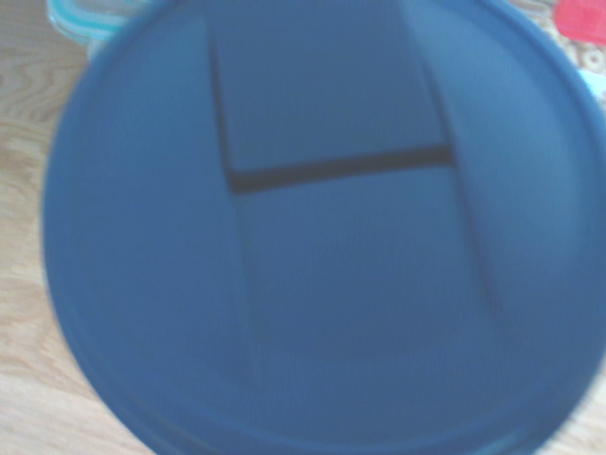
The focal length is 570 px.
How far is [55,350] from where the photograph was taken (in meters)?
0.32

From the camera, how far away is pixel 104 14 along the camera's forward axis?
332 millimetres

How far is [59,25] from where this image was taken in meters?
0.33

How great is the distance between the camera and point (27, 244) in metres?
0.34

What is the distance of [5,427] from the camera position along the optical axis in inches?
11.95

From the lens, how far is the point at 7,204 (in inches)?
13.85

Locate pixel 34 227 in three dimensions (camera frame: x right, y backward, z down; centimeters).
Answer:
(-16.1, -34.6, 0.3)

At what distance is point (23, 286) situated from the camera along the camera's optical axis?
332 millimetres

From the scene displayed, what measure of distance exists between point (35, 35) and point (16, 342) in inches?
8.35

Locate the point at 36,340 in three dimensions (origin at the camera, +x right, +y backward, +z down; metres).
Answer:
(-0.148, -0.321, 0.066)

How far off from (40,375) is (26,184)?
0.12 m

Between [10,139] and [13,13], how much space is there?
0.337 feet

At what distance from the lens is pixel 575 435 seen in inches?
12.03

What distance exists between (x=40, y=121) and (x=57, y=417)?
0.608 ft

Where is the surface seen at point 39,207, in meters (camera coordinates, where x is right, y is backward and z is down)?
(-0.161, -0.352, -0.009)

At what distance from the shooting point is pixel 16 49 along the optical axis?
15.54 inches

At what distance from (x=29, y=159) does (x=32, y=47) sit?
0.09m
